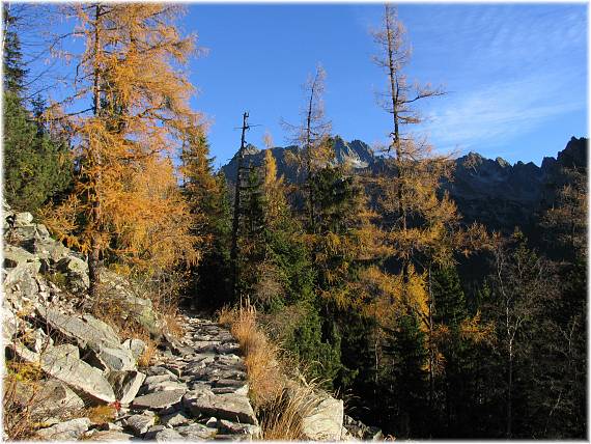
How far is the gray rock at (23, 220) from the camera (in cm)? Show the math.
Edge pixels: (14, 219), (33, 219)
Physical size ≈ 36.5 cm
Apparent size = 33 - 14 = 19 px
Focal length ≈ 450 px
Depth = focal length * physical size / apparent size = 450 * 36.5 / 19 = 864.5 cm
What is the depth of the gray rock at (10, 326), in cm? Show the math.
Edge pixels: (8, 308), (7, 345)
Physical size ≈ 39.8 cm
Apparent size = sqrt((8 - 7)^2 + (345 - 308)^2) = 37 px
Depth = focal length * physical size / apparent size = 450 * 39.8 / 37 = 484.1 cm
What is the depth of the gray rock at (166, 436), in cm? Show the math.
Edge pixels: (152, 439), (184, 439)
Physical size ≈ 28.9 cm
Apparent size = 184 - 152 = 32 px
Depth = focal length * physical size / apparent size = 450 * 28.9 / 32 = 406.4 cm
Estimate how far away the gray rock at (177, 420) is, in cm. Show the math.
Edge pixels: (162, 423), (187, 417)
Physical size ≈ 26.5 cm
Apparent size = sqrt((187 - 162)^2 + (423 - 417)^2) = 26 px
Depth = focal length * physical size / apparent size = 450 * 26.5 / 26 = 458.7 cm
